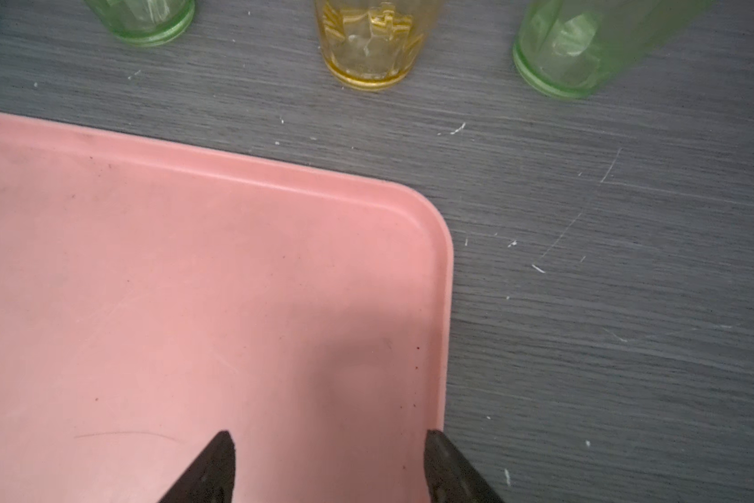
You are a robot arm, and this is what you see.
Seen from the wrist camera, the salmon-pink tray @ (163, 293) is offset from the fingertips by 8 cm left.
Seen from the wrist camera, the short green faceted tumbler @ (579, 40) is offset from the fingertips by 13 cm right.
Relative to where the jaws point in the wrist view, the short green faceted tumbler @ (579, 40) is 12 cm up.
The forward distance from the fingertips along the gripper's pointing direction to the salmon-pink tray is 7 cm.
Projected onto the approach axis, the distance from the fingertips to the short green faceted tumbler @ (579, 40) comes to 13 cm.
